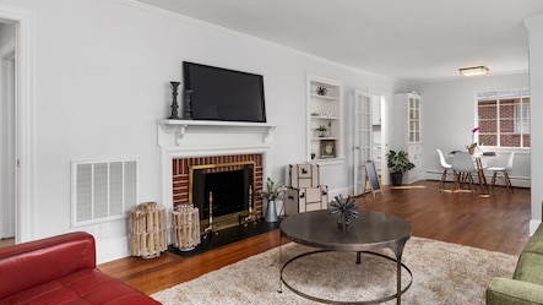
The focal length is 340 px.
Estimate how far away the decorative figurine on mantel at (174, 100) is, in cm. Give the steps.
Edges: (175, 81), (174, 119)
Physical size ≈ 39.2 cm
Size in the image = √((175 - 174)² + (119 - 81)²) = 38 px
Distance from the camera = focal length × physical size / size in the image = 340 × 39.2 / 38 = 350.7 cm
